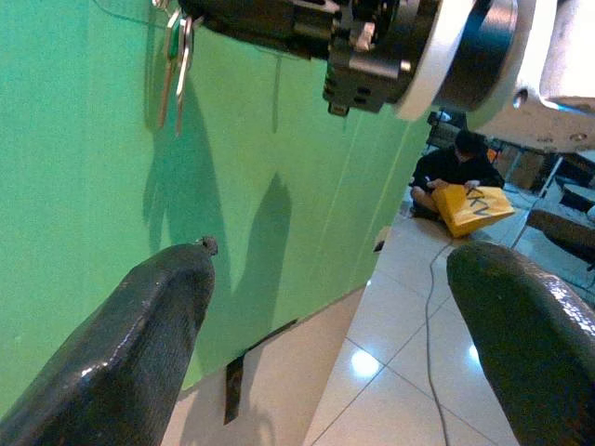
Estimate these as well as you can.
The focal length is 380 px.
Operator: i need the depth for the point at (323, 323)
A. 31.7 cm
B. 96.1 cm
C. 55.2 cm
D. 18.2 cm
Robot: C.
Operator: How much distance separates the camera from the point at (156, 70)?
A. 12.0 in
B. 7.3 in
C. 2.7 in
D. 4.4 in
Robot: B.
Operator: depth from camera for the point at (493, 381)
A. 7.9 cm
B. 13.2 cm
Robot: A.
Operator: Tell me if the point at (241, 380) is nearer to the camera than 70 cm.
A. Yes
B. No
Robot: A.
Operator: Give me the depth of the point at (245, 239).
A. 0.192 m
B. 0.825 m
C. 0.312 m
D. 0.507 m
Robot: C.
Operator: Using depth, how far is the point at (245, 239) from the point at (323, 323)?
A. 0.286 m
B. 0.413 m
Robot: A.
